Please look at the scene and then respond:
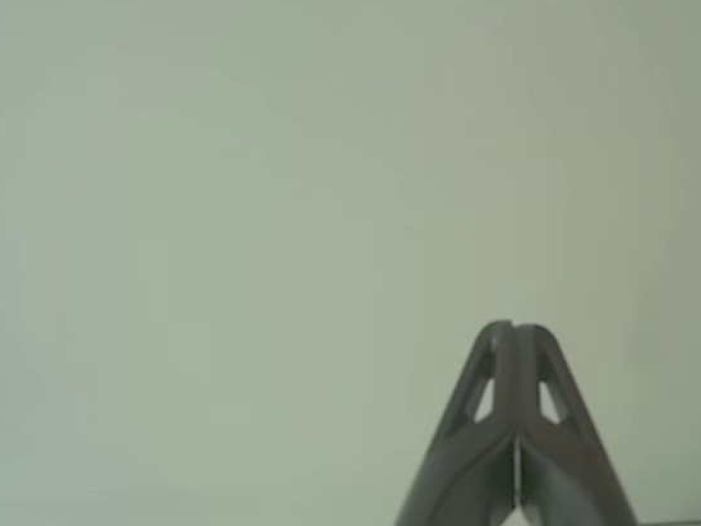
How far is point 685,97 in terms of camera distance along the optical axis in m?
0.575

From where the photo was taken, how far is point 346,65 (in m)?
0.608

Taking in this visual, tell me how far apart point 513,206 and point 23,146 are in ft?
1.548

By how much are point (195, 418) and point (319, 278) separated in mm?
243

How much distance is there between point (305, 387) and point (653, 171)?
468 millimetres

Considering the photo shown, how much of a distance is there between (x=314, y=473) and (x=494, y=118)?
1.658ft

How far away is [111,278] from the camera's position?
2.355 feet

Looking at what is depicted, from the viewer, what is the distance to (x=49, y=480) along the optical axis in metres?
0.853

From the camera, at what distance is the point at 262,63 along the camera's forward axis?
24.02 inches

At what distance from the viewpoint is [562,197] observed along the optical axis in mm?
639

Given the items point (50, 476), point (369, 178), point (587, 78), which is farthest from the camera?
point (50, 476)

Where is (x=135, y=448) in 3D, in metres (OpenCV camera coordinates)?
(-0.253, 0.226, 0.821)

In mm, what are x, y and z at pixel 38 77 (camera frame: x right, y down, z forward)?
(-270, -164, 629)

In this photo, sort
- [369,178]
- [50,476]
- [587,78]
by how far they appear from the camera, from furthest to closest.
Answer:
[50,476] → [369,178] → [587,78]

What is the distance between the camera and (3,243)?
2.316 feet

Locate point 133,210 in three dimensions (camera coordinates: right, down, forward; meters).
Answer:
(-0.208, -0.051, 0.682)

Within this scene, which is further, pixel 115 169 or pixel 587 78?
pixel 115 169

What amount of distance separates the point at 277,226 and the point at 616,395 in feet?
1.514

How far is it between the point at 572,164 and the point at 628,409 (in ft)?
1.141

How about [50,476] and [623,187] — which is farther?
[50,476]

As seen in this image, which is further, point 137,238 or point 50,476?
point 50,476

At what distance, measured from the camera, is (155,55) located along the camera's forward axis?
612 millimetres

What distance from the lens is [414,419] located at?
0.786 m
